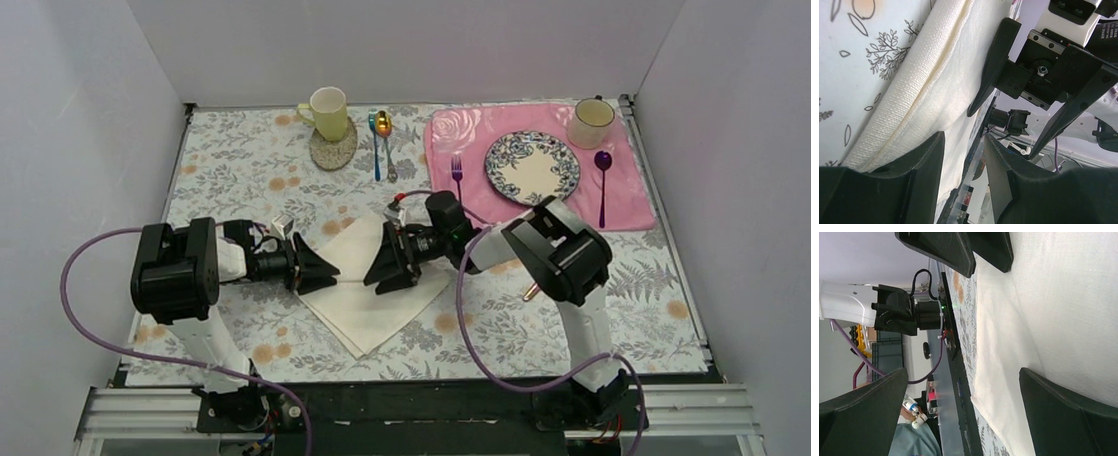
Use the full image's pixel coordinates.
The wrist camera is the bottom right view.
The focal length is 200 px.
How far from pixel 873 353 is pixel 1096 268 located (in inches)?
101.87

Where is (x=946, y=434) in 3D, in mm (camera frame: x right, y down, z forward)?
(-68, 282, 616)

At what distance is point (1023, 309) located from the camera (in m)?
0.15

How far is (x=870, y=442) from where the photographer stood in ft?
0.30

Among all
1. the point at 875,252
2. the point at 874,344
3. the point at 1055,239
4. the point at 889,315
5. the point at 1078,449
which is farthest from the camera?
the point at 874,344

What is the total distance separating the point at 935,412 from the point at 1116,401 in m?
0.83

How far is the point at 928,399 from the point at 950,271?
718 millimetres

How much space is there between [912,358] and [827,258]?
75.83 inches

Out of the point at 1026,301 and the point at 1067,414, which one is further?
the point at 1026,301

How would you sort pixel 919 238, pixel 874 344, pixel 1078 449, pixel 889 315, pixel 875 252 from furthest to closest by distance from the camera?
pixel 874 344
pixel 875 252
pixel 889 315
pixel 919 238
pixel 1078 449

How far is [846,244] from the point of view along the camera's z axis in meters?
0.56

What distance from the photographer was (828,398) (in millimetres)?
2235

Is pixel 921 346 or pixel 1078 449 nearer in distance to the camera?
pixel 1078 449

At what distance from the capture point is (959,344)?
0.38 m

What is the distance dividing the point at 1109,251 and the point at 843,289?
378 mm

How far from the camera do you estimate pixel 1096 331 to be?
9.6 centimetres

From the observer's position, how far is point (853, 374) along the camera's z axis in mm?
2382

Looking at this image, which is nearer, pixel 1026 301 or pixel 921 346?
pixel 1026 301

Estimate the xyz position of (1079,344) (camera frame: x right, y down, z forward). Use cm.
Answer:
(5.8, 0.0, 10.5)

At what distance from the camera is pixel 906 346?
2488 millimetres

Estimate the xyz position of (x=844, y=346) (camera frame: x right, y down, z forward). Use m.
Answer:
(-1.565, 0.036, 2.481)

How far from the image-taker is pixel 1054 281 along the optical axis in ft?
0.39

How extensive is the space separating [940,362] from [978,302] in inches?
15.52
